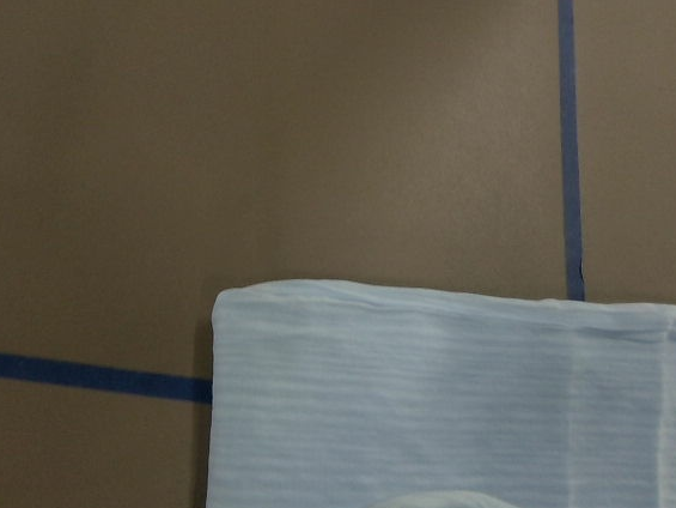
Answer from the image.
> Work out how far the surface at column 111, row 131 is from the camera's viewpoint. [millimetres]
about 272 mm
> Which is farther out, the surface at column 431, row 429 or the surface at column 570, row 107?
the surface at column 570, row 107
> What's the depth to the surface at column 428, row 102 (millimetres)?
about 305 mm
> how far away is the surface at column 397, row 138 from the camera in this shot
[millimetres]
about 295 mm
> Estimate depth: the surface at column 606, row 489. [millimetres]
about 258 mm
